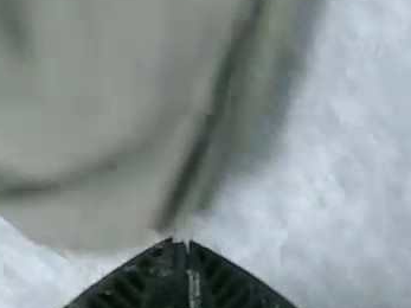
the olive shirt @ x=52, y=62 → the spot at x=295, y=220 length (cm):
10.5
distance the spot at x=403, y=135 to the spot at x=10, y=33 (cm):
13.6
distance the spot at x=80, y=221 to the spot at x=276, y=90 (cm):
9.3
estimated depth of the olive shirt @ x=52, y=62 (cm):
18.3
the spot at x=276, y=90 camera depth (cm):
18.5
